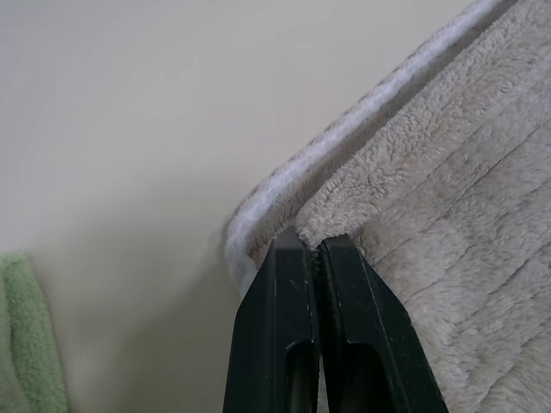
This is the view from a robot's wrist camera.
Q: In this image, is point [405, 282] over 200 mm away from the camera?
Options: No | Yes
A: No
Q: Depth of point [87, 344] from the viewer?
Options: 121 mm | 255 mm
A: 121 mm
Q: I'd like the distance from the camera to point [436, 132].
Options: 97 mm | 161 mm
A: 97 mm
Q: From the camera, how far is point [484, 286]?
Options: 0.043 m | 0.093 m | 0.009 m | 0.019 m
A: 0.093 m
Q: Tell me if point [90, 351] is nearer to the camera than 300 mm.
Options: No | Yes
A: Yes
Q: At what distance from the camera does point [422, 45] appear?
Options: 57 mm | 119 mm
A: 119 mm
